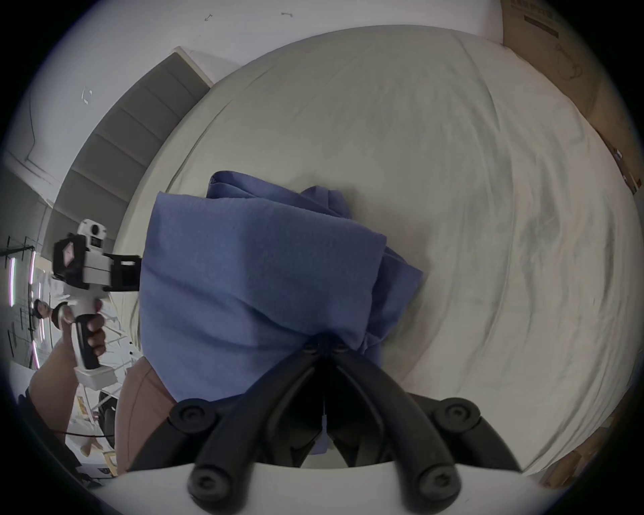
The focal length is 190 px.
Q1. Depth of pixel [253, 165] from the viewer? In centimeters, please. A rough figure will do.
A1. 18 cm

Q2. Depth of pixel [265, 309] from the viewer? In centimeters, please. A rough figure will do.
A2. 11 cm

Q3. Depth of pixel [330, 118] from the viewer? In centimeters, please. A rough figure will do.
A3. 17 cm

